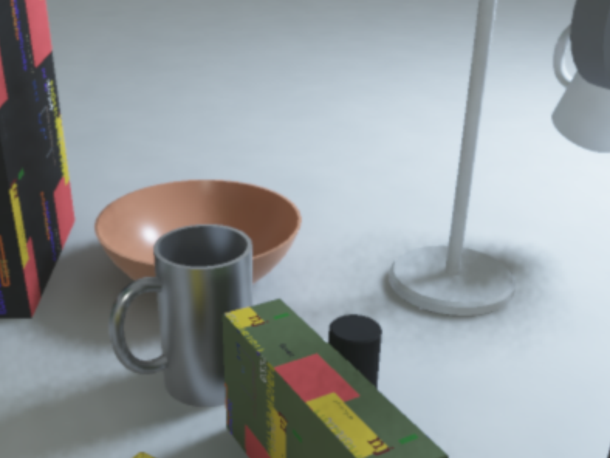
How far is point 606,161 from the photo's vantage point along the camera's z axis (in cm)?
98.0

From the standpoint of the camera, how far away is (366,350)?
498mm

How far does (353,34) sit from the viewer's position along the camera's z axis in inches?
63.67

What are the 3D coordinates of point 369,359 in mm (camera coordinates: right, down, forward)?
(42, 85, 503)

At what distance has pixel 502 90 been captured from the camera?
1.26 meters

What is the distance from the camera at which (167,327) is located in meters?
0.51

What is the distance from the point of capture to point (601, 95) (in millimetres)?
656

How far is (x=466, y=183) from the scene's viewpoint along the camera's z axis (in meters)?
0.64

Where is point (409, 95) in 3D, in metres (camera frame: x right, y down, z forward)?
(0.163, -0.209, 1.230)

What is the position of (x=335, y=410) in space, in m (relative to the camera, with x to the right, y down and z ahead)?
(0.015, 0.093, 0.391)

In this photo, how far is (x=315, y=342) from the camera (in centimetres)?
44.6

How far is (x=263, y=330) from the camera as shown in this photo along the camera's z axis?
1.499ft
